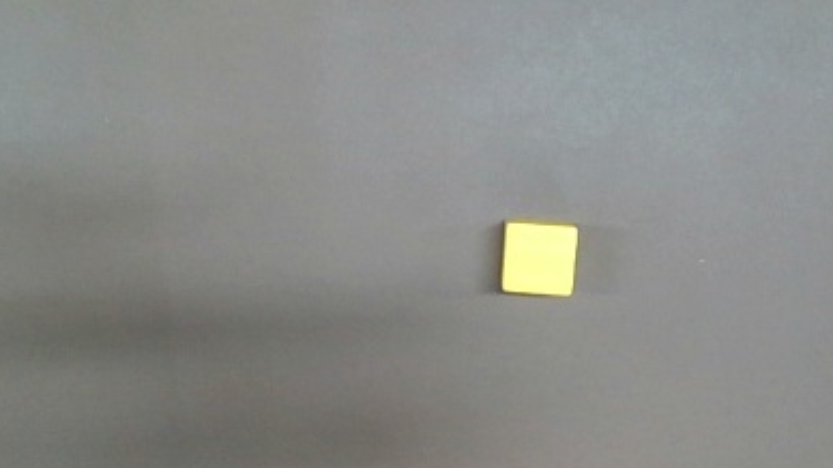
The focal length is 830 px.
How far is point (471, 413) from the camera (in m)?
0.660
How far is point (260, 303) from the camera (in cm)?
64.5
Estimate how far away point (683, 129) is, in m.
0.617
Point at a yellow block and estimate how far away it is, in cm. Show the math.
Position in the image: (539, 250)
Endpoints: (539, 222), (539, 295)
Size in pixels = 295 − 222 = 73 px
Physical size ≈ 5.2 cm
Depth = focal length × physical size ÷ size in pixels = 830 × 5.2 ÷ 73 = 59.1 cm
